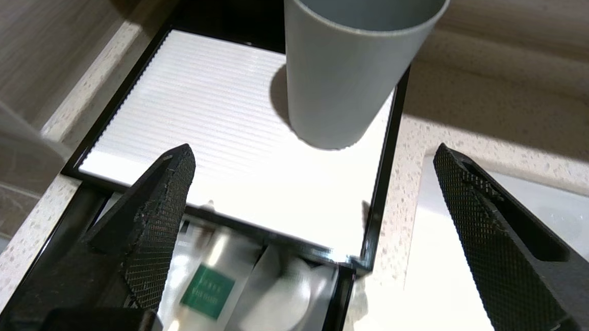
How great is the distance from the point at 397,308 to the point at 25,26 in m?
0.339

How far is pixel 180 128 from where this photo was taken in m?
0.238

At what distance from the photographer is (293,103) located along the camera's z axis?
20.9 centimetres

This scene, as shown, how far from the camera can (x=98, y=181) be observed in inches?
8.50

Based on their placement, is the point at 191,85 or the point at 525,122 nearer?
the point at 191,85

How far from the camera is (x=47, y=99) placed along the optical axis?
0.848ft

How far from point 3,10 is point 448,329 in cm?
39.8

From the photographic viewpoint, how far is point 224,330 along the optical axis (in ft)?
0.701

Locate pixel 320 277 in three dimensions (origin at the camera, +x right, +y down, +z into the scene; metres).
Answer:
(0.018, 0.078, 0.228)

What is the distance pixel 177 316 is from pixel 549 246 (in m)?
0.207

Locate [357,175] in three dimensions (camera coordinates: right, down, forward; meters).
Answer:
(0.043, 0.007, 0.228)

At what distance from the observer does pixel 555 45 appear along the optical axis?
0.324 m

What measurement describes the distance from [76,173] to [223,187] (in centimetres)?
10.0

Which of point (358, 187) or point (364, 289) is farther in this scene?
point (364, 289)

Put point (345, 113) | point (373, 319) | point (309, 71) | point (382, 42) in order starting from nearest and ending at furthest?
1. point (382, 42)
2. point (309, 71)
3. point (345, 113)
4. point (373, 319)

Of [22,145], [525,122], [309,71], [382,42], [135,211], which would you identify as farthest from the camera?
[525,122]

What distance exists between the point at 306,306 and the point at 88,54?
278 millimetres

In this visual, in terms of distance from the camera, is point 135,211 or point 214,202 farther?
point 214,202

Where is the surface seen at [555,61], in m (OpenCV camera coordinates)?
(0.259, -0.103, 0.334)

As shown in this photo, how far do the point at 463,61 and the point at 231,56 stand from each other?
0.807 ft

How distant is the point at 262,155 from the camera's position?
0.230 m

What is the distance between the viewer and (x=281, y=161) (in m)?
0.229

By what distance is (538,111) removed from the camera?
341mm
